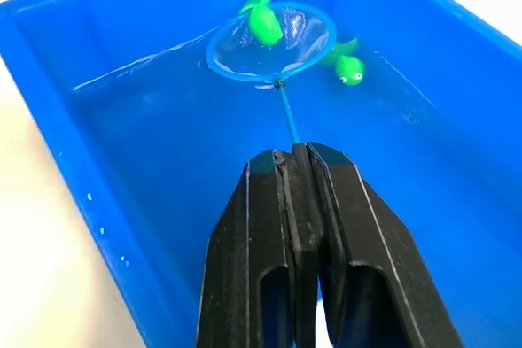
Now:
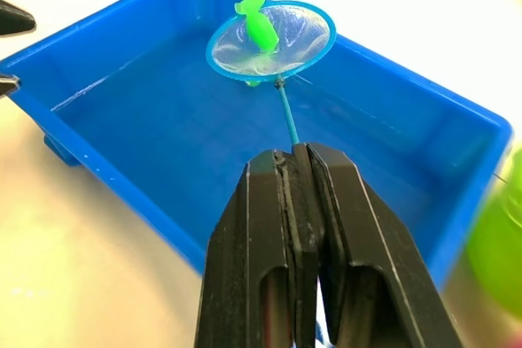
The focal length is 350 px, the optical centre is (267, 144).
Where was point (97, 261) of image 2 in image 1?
[78, 320]
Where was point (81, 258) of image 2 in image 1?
[57, 307]
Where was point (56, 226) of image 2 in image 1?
[39, 245]
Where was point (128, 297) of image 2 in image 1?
out of view
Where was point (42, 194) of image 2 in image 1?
[35, 192]
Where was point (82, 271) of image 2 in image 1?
[53, 330]
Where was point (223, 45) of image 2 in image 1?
moved
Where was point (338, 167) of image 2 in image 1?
on the gripper
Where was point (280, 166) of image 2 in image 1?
on the gripper
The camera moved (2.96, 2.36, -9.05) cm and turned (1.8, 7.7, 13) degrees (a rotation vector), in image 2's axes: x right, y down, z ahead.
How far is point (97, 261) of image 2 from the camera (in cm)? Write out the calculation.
Match in image 1: (78, 320)
Lens distortion: small
Without the rotation = (78, 320) rotated by (-1.8, -7.7, -13) degrees = (60, 397)
Shift in y = 397 - 261 = 136 px
Pixels from centre = 397 - 144 = 253 px
Depth = (focal length × move down - pixels from centre × move ahead) / shift = (350 × 2.36 - 253 × (-9.05)) / 136 = (826 - (-2289.65)) / 136 = 3115.65 / 136 = 22.9 cm
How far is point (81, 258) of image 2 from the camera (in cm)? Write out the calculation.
Match in image 1: (57, 307)
Lens distortion: small
Without the rotation = (57, 307) rotated by (-1.8, -7.7, -13) degrees = (33, 390)
Shift in y = 390 - 258 = 132 px
Pixels from centre = 390 - 144 = 246 px
Depth = (focal length × move down - pixels from centre × move ahead) / shift = (350 × 2.36 - 246 × (-9.05)) / 132 = (826 - (-2226.3)) / 132 = 3052.3 / 132 = 23.1 cm
